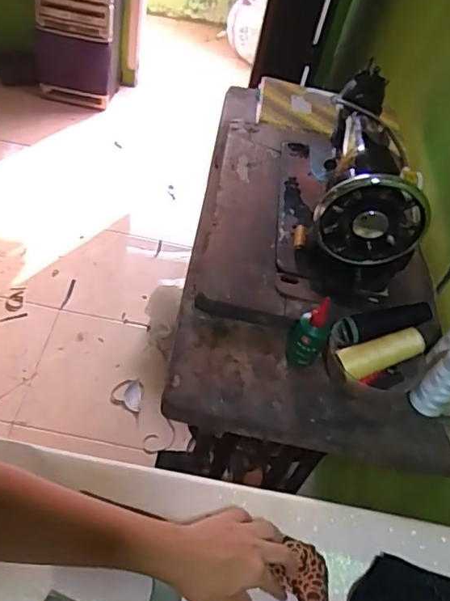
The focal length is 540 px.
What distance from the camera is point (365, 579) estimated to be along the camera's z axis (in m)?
0.566

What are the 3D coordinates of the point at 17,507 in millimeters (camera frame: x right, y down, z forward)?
(-155, 155, 398)

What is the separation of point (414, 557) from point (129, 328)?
122.5cm

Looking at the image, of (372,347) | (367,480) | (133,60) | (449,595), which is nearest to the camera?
(449,595)

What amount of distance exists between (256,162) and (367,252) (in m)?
0.365

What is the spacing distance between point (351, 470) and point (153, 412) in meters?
0.609

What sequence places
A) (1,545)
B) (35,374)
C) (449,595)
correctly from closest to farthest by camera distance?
(1,545), (449,595), (35,374)

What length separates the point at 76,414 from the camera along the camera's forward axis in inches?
57.89

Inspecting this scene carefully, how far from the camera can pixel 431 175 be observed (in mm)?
1083

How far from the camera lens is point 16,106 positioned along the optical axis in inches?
97.01

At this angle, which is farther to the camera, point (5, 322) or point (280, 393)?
point (5, 322)

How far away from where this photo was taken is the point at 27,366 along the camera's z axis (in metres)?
1.528

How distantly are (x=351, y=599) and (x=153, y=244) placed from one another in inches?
62.16

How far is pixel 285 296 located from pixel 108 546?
470 millimetres

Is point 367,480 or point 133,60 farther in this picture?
point 133,60

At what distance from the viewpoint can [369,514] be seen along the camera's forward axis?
0.622 meters

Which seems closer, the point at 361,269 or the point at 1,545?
the point at 1,545

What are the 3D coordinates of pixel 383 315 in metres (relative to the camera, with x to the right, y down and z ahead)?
(0.208, 0.019, 0.735)

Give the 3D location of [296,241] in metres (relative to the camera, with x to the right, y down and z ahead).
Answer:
(0.115, -0.096, 0.898)

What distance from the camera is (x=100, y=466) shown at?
60.5 centimetres

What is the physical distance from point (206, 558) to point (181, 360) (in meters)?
0.293

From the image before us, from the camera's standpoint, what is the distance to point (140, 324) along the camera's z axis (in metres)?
1.710

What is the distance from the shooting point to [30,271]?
69.21 inches
